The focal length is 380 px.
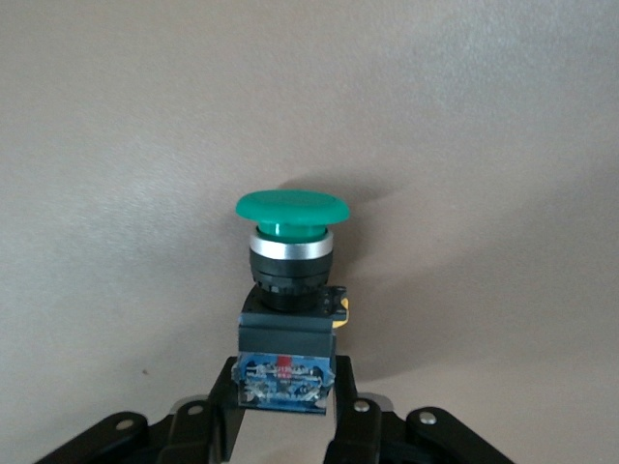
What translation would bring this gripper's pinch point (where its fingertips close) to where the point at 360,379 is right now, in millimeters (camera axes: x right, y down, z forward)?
(31, 1, 1)

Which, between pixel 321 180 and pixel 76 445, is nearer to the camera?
pixel 76 445

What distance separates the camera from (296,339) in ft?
0.410

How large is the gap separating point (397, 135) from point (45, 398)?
0.682 feet

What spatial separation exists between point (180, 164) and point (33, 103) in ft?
0.210

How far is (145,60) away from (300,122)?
6.3 cm

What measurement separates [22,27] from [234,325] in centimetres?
14.3

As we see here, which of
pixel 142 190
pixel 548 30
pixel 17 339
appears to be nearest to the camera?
pixel 548 30

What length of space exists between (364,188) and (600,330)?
11.1cm

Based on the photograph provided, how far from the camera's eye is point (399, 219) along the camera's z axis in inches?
5.76

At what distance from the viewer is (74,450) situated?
9.6 centimetres

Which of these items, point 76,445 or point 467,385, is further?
point 467,385

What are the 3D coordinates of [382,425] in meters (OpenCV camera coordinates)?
(0.021, 0.058, 0.114)

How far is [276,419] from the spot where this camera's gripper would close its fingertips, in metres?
0.027

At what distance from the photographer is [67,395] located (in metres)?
0.183

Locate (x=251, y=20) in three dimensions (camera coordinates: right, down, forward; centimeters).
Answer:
(-2.2, -7.7, 13.4)

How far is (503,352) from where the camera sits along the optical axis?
6.13 inches

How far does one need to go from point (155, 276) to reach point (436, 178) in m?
0.124

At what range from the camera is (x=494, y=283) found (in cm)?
14.9

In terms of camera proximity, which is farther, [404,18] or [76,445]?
[404,18]

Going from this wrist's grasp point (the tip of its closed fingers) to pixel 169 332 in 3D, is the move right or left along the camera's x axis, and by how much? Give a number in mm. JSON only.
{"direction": "left", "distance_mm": 54}

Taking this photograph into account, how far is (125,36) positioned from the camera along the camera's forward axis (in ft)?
0.457

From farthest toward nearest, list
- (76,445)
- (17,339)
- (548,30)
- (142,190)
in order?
(17,339), (142,190), (548,30), (76,445)

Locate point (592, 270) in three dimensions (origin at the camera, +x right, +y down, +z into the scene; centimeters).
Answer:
(10.8, 1.3, 14.4)

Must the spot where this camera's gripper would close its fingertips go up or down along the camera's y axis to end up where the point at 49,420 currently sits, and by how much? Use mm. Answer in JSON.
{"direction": "down", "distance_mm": 31}

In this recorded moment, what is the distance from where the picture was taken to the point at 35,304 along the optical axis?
0.565ft

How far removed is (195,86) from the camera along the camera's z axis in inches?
5.56
